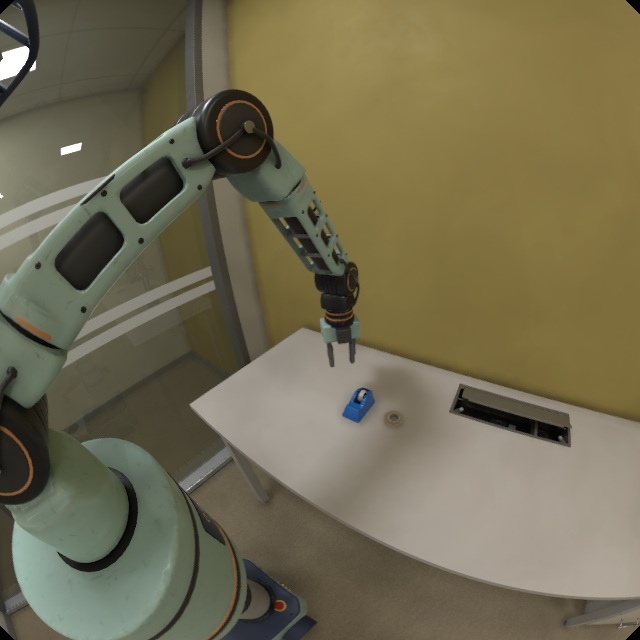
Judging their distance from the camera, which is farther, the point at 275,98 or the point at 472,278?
the point at 275,98

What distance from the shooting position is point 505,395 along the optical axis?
0.677 metres

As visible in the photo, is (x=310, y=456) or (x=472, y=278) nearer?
(x=310, y=456)

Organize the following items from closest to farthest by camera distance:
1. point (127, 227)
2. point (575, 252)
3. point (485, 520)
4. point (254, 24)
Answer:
point (127, 227) → point (485, 520) → point (575, 252) → point (254, 24)

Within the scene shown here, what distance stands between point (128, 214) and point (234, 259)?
3.358 ft

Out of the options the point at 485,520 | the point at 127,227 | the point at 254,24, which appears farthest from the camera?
the point at 254,24

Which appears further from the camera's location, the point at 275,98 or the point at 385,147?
the point at 275,98

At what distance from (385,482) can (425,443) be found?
15.3cm

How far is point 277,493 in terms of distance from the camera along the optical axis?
46.58 inches

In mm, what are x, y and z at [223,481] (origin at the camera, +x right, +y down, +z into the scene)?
(-544, 910, 1246)

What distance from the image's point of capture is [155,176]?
19.2cm

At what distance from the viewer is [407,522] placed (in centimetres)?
41.7

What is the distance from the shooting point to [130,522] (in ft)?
0.644

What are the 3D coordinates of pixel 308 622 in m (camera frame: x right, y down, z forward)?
(-0.042, 1.106, 0.517)

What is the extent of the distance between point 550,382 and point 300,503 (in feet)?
3.997

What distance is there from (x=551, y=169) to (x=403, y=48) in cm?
52.1

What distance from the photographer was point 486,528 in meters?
0.355

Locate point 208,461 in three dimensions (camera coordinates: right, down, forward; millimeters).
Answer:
(-657, 834, 1327)

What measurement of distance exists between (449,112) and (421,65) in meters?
0.169

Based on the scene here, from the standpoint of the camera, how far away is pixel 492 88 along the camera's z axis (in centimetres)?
38.7

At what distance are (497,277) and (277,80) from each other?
1029 millimetres

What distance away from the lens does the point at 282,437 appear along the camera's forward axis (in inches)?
26.23

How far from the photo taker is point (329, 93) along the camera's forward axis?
0.649 meters
